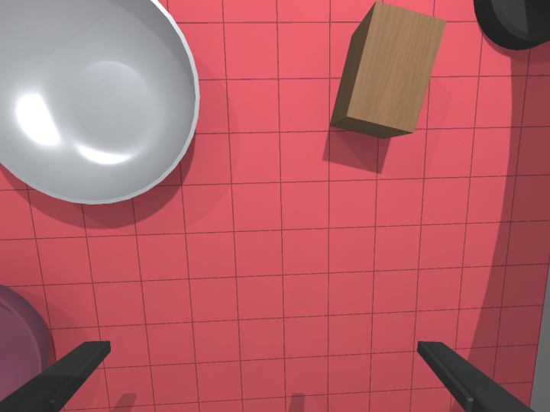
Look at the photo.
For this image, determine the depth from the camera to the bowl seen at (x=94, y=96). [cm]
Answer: About 22.7cm
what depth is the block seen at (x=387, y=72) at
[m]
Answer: About 0.190m
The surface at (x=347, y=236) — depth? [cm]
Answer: About 26.0cm
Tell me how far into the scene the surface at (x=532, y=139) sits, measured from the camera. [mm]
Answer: About 254mm
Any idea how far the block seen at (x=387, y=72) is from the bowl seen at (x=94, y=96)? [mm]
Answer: About 232mm
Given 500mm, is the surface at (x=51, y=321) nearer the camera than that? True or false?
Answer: True
